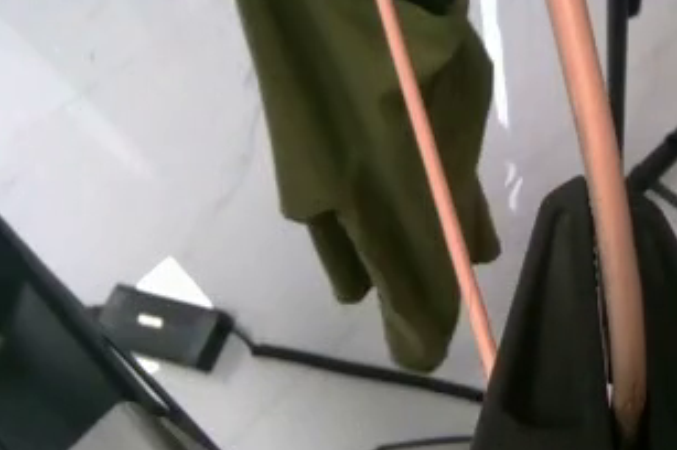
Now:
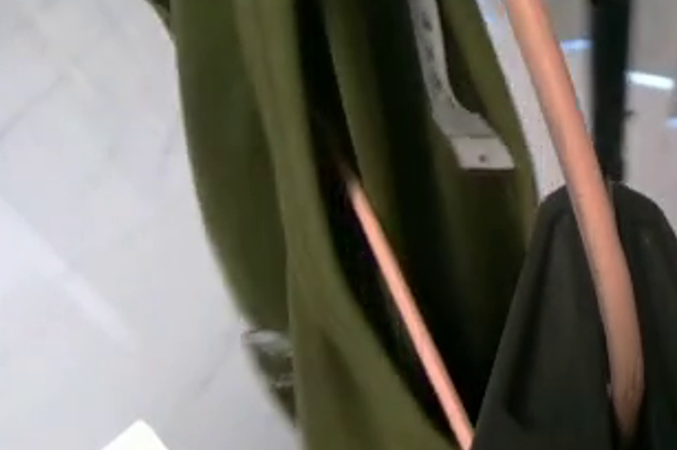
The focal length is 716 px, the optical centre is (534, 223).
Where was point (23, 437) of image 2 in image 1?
[52, 250]
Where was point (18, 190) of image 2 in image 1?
[26, 12]
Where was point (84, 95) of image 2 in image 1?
out of view
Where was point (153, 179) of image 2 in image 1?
[161, 3]
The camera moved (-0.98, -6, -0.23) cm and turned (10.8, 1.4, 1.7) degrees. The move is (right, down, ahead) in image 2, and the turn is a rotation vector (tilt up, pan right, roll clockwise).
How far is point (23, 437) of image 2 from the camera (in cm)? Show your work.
In image 1: (52, 250)
Lens distortion: too large to triangulate
Depth ≈ 122.7 cm
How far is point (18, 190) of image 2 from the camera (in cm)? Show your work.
In image 1: (26, 12)
Lens distortion: too large to triangulate
Depth ≈ 158.4 cm
